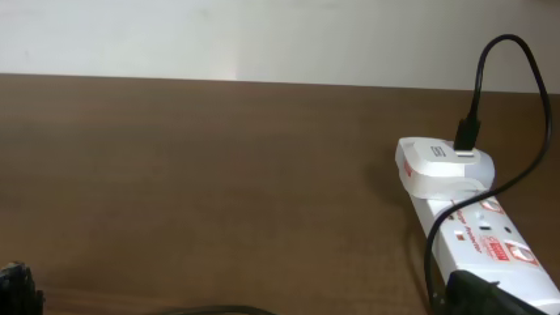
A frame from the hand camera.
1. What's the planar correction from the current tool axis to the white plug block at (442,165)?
Right: 6.3 inches and down: 3.8 inches
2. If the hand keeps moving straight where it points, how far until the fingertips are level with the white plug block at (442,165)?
9.1 inches
